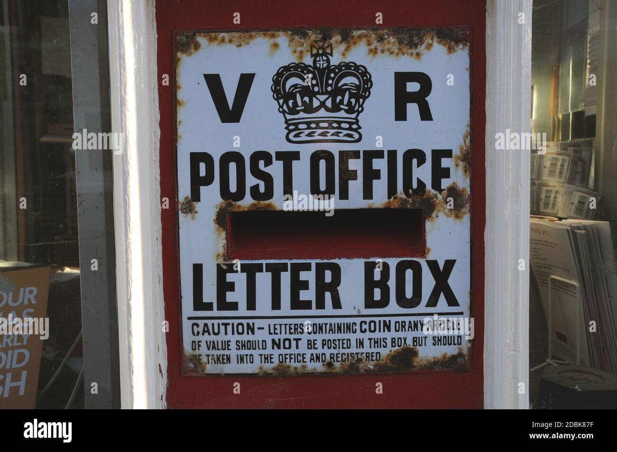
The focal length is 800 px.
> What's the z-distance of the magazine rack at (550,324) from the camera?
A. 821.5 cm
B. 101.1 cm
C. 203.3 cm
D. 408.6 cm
B.
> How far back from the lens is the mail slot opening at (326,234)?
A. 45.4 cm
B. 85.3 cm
B.
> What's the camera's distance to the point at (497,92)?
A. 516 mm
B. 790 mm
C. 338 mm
B.
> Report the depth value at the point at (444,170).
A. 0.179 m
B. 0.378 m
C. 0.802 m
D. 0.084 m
C.
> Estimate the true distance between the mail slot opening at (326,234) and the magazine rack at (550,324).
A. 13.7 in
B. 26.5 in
A.
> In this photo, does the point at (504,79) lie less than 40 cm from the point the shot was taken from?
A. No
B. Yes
A.
